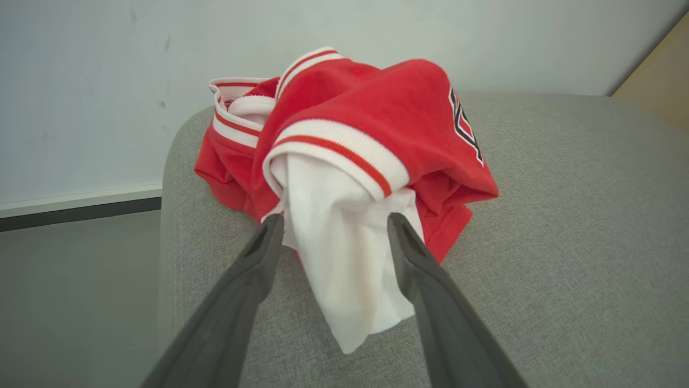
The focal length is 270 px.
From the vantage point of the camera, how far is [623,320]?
16.4 cm

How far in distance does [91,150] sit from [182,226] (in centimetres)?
42.0

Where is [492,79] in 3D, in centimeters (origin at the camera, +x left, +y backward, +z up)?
(-30.6, -54.0, 27.8)

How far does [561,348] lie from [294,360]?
155 millimetres

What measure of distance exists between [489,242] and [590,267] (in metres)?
0.077

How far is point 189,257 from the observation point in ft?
0.606

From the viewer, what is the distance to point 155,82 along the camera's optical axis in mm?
393

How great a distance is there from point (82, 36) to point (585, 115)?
688mm

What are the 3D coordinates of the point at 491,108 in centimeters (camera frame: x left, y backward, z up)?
(-18.4, -32.7, 13.2)

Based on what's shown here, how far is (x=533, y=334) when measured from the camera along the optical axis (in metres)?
0.153

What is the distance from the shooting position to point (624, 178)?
0.265 metres

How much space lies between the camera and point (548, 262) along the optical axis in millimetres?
186

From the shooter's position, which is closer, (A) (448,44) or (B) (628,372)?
(B) (628,372)

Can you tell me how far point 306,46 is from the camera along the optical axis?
41.1cm

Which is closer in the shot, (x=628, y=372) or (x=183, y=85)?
(x=628, y=372)

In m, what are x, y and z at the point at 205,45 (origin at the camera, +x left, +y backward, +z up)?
(0.201, -0.375, 0.243)

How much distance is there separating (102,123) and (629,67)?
1.136 metres

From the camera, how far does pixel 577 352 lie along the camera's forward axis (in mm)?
149

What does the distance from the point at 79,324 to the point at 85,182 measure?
258 millimetres

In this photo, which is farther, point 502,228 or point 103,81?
point 103,81

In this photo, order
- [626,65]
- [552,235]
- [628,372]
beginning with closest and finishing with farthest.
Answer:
[628,372] < [552,235] < [626,65]

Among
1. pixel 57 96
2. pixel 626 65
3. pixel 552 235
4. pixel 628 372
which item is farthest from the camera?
pixel 626 65

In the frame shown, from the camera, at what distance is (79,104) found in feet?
1.264
